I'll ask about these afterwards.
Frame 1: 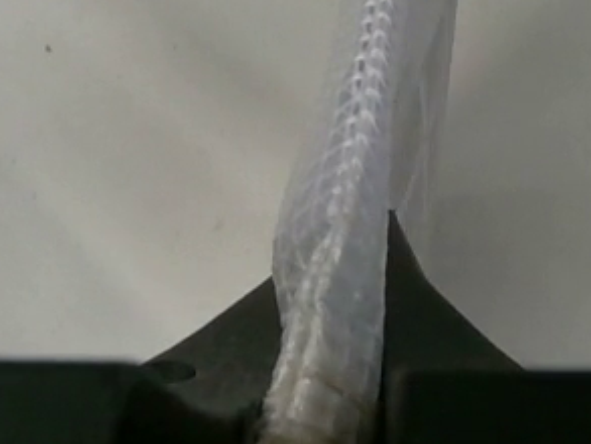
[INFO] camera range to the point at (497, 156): 40 cm
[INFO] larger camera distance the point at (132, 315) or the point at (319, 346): the point at (132, 315)
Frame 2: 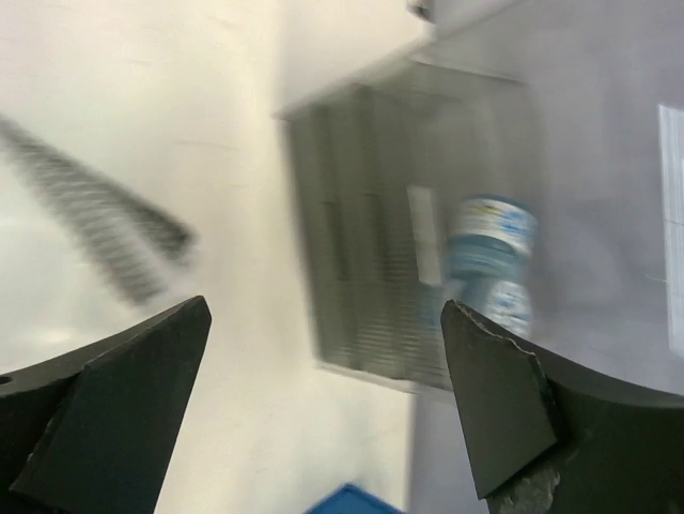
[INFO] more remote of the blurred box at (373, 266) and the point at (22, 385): the blurred box at (373, 266)
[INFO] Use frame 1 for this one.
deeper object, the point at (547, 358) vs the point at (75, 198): the point at (75, 198)
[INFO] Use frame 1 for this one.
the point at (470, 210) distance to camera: 40 cm
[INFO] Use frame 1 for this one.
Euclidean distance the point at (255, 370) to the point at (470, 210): 34 cm
